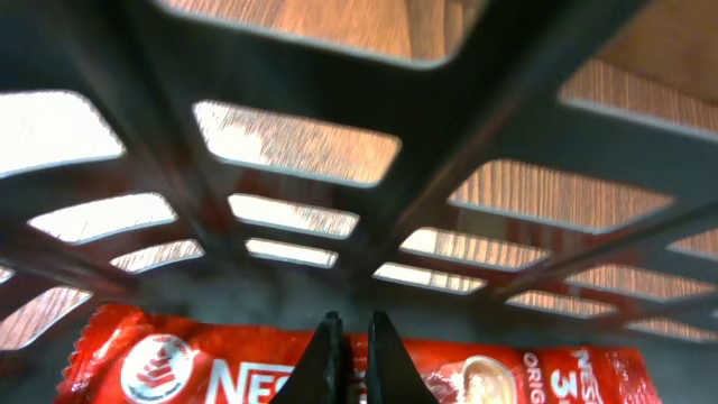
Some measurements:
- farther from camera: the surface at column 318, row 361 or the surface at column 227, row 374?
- the surface at column 227, row 374
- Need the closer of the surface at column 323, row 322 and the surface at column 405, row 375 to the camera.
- the surface at column 405, row 375
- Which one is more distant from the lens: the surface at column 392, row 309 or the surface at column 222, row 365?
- the surface at column 392, row 309
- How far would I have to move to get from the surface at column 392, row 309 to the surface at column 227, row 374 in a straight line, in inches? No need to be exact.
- 2 inches
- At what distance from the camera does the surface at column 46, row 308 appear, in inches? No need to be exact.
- 5 inches
